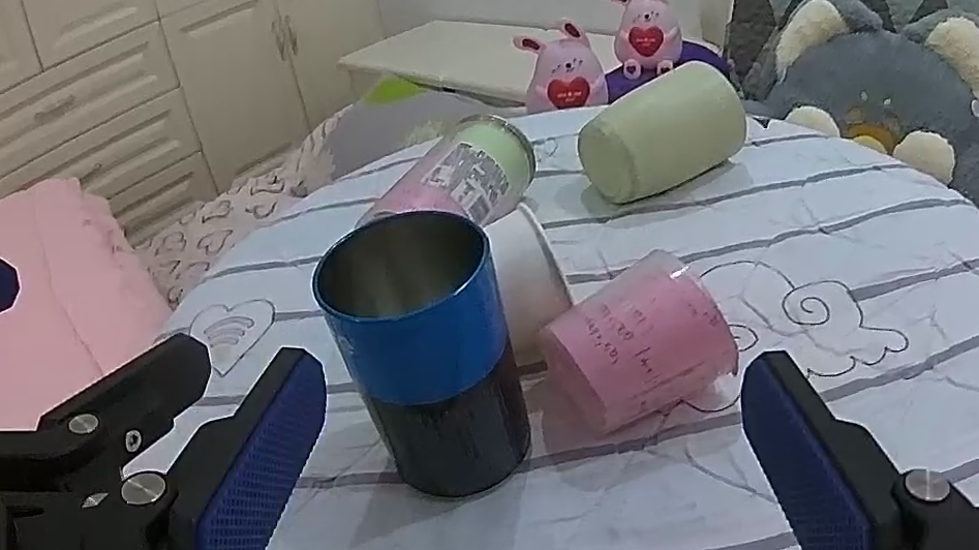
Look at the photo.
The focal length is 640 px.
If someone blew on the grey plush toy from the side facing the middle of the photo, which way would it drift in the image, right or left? right
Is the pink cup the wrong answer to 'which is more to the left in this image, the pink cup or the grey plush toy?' no
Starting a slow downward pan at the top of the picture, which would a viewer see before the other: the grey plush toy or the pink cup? the grey plush toy
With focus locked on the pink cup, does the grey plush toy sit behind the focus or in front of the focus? behind the focus
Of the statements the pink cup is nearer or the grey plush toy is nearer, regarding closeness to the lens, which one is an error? the grey plush toy is nearer
